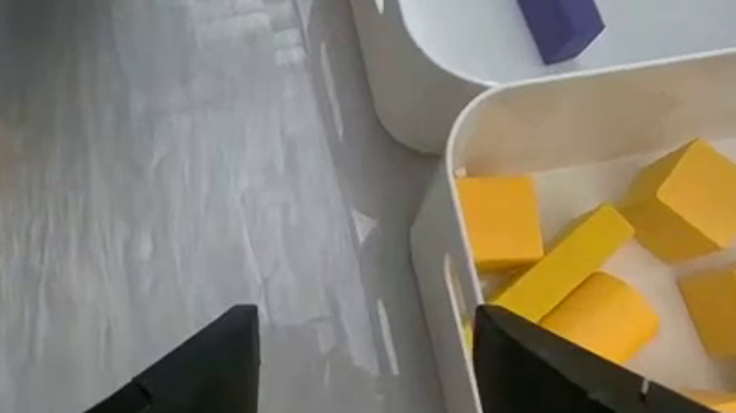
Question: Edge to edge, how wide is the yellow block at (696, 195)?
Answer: Around 1.5 in

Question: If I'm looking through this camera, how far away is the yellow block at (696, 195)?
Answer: Around 8.2 in

